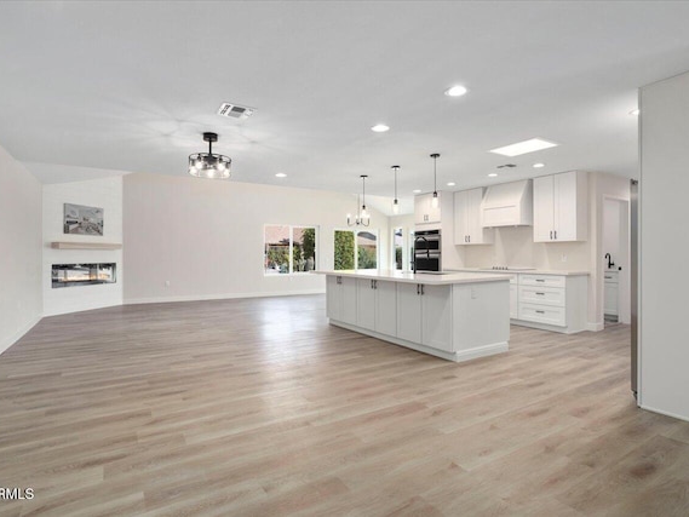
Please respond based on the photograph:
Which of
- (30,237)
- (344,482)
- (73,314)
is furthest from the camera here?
(73,314)

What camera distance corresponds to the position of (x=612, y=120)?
3838 millimetres

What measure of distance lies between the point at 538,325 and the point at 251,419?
5062 mm

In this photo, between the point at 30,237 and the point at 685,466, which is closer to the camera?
the point at 685,466

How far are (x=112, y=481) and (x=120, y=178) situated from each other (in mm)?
8338

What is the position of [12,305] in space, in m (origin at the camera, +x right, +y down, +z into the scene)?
(-4.30, 0.61, 4.99)

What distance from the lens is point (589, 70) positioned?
280cm

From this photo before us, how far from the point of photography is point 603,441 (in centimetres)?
249

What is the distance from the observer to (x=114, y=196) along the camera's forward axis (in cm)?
863

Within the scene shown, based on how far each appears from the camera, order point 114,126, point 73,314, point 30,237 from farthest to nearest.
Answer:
point 73,314 > point 30,237 > point 114,126

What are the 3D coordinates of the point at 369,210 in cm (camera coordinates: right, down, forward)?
(83, -160, 1302)

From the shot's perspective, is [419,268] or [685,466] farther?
[419,268]

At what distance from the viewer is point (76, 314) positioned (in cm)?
747

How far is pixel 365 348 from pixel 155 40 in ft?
12.4

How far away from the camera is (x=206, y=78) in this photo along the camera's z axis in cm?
285

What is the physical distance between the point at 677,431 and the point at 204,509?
9.73 ft

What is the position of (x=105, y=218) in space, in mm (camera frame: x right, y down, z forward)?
(-5204, -870, 8449)

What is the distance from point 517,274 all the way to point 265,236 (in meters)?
6.70

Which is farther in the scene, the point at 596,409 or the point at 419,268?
the point at 419,268

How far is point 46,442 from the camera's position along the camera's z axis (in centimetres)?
241

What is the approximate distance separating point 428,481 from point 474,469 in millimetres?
298

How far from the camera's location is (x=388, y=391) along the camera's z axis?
334 centimetres

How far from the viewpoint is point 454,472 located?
2.12 metres
